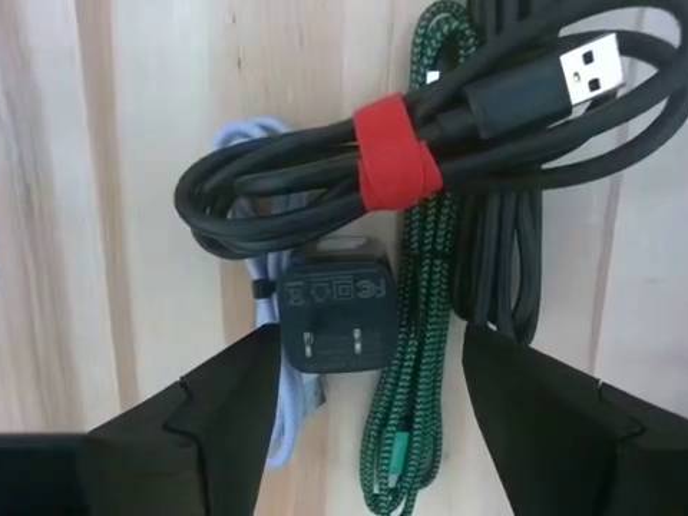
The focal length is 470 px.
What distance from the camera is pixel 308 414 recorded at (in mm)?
176

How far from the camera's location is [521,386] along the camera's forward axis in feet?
0.268

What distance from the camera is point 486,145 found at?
0.109 metres

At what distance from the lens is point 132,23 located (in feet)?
0.485

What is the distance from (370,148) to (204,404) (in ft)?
0.228

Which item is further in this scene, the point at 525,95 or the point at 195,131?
the point at 195,131

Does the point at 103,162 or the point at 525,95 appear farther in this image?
the point at 103,162

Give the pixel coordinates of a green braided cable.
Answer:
(422, 316)

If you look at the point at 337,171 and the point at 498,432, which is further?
the point at 337,171

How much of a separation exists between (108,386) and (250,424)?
0.126 meters

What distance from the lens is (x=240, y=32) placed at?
147mm

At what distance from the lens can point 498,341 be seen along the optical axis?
95mm

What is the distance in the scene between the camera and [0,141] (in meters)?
0.158

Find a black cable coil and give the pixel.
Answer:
(324,174)

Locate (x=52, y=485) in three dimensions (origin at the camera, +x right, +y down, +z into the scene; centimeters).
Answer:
(-2.3, 1.8, 3.6)

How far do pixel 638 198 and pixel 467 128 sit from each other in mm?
81

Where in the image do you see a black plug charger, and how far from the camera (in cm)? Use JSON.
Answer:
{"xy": [336, 310], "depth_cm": 12.0}

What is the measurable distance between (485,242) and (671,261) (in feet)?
0.237

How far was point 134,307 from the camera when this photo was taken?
0.169m

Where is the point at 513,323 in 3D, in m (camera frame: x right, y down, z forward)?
(0.051, 0.020, 0.141)
